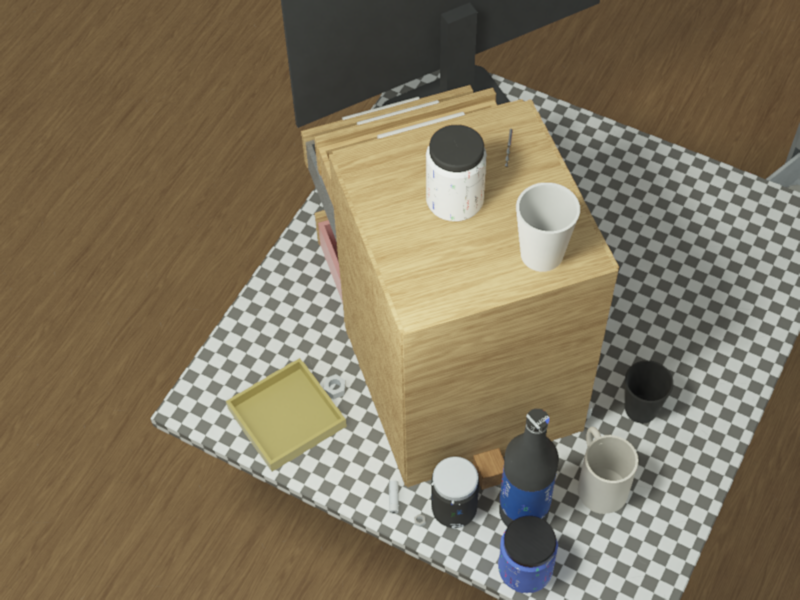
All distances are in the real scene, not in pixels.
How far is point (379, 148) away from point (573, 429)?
566 millimetres

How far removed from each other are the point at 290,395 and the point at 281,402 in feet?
0.061

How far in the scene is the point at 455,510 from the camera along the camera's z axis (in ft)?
6.541

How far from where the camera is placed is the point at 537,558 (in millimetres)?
1911

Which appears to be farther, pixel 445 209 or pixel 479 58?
pixel 479 58

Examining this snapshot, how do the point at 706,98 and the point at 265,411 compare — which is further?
the point at 706,98

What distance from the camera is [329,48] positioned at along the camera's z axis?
85.84 inches

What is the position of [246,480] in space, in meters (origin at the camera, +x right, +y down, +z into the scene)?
(-0.342, 0.402, 3.031)

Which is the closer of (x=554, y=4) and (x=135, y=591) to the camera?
(x=554, y=4)

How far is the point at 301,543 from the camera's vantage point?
2.948m

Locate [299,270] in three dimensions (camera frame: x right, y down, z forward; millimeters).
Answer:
(-171, -50, 2313)

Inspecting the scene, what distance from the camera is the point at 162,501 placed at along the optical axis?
9.864 feet

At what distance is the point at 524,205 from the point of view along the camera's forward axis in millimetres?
1719

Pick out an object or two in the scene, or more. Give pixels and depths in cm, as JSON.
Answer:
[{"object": "bottle", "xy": [529, 471], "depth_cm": 188.3}, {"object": "jar", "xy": [455, 172], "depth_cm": 171.6}]

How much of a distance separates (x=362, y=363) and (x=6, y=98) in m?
1.900

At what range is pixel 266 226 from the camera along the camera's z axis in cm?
340.7

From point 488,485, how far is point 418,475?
109mm

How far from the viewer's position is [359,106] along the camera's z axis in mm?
3615
